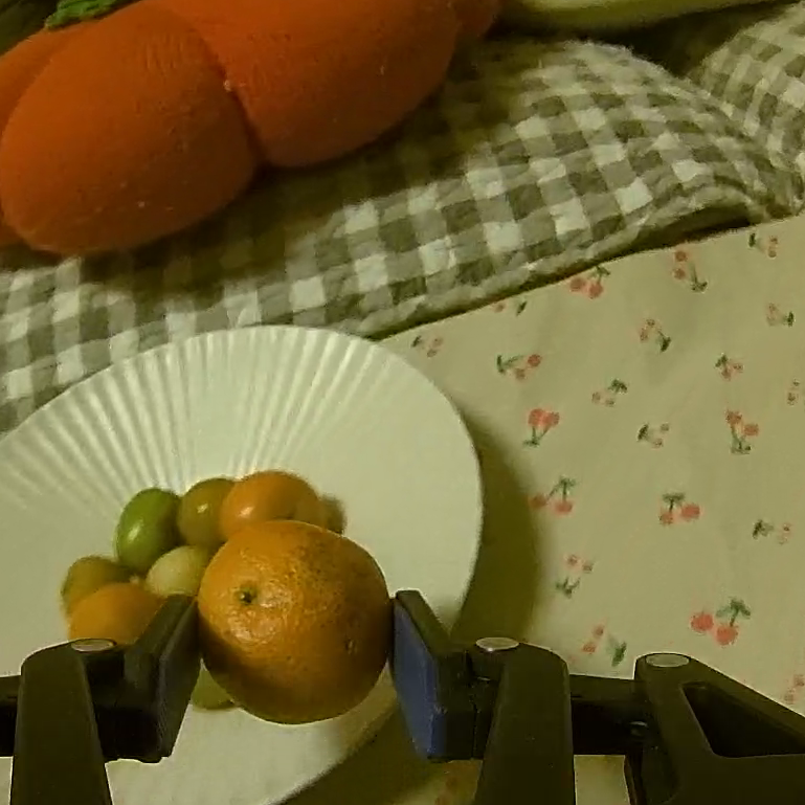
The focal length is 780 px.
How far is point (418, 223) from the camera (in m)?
0.342
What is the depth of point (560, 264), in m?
0.308
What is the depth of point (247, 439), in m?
0.302
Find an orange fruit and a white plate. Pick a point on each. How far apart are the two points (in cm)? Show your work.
Orange fruit: at (295, 604), depth ≈ 12.7 cm
White plate: at (319, 405), depth ≈ 28.8 cm
Difference in the image plane ≈ 3.8 cm
Depth difference = 28.8 − 12.7 = 16.1 cm
Distance = √(difference in the image plane² + depth difference²) = √(3.8² + 16.1²) = 16.5 cm
